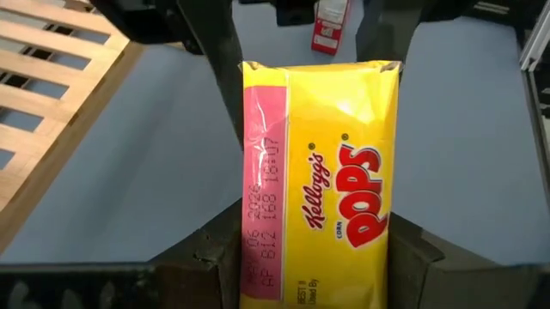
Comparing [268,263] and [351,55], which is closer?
[268,263]

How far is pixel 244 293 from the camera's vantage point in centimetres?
7.6

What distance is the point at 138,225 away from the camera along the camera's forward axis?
31.1 centimetres

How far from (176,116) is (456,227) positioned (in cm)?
38.5

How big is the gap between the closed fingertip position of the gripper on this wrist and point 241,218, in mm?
35

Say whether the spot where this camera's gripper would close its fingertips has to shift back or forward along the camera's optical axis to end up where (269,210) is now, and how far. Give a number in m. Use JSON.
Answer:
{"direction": "back", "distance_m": 0.038}

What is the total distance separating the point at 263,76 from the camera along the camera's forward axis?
7.0 centimetres

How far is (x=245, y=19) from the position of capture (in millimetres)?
473

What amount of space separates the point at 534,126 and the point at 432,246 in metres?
0.491

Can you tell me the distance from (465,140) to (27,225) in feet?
1.836

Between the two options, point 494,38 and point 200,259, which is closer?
point 200,259

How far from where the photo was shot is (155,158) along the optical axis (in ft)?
1.147

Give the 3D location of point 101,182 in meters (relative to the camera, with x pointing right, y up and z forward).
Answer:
(-0.211, -0.030, 0.332)

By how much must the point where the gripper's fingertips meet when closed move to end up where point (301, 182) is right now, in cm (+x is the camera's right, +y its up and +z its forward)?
(-0.4, 1.3, -4.0)

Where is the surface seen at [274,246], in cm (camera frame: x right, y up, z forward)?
(-0.1, -2.3, 7.2)

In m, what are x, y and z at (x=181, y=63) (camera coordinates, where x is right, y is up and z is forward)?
(-0.145, 0.143, 0.421)

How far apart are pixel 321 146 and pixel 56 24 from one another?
25.9 cm

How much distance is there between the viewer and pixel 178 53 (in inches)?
16.93

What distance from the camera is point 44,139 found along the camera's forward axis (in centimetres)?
16.8

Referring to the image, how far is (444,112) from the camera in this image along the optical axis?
1.348 ft

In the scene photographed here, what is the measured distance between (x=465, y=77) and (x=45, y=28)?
53.7 centimetres

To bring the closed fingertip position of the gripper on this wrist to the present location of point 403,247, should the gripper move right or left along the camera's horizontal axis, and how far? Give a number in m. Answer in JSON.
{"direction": "right", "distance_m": 0.020}

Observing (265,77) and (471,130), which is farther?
(471,130)

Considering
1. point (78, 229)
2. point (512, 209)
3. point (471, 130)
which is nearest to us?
point (78, 229)

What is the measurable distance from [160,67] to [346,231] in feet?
1.396

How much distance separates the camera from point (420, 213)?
34.0 centimetres

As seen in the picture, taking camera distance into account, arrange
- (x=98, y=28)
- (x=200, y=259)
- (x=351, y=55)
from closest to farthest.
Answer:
(x=200, y=259) → (x=98, y=28) → (x=351, y=55)
